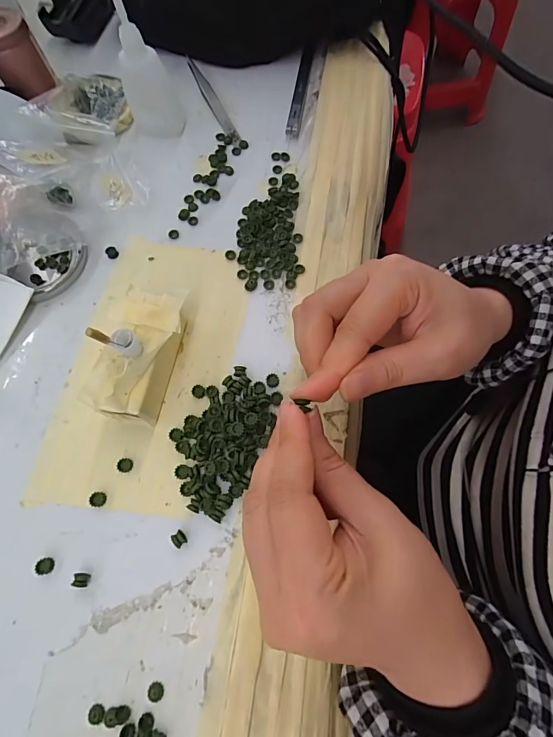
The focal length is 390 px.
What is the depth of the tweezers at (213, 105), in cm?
36.4
